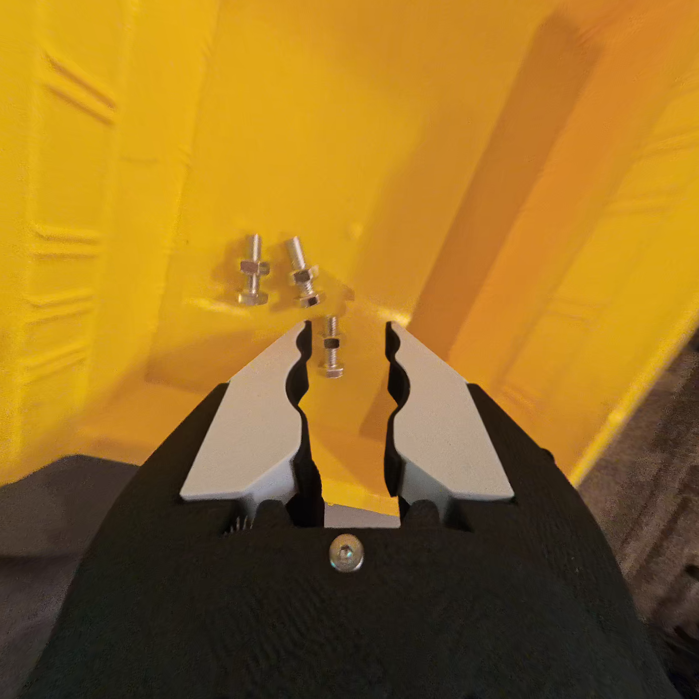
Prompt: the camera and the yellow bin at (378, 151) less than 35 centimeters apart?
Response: Yes.

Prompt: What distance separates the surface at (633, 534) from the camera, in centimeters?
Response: 133.8 centimeters.

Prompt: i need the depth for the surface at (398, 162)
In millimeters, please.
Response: 163 millimeters.

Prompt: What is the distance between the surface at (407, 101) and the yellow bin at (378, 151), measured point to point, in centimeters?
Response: 2.7 centimeters.

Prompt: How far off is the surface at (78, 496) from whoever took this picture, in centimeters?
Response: 21.0 centimeters.

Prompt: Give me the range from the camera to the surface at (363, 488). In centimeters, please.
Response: 17.2 centimeters.

